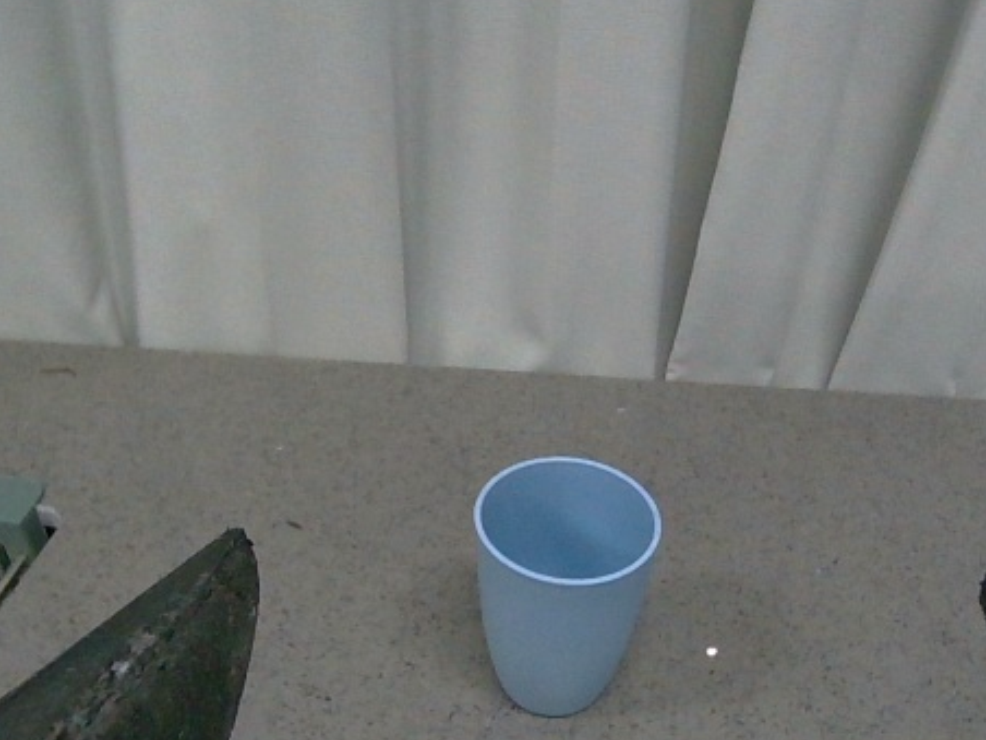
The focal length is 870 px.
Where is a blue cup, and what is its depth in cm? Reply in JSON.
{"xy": [566, 527], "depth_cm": 41.7}
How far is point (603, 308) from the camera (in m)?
0.63
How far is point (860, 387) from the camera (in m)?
0.66
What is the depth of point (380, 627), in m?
0.45
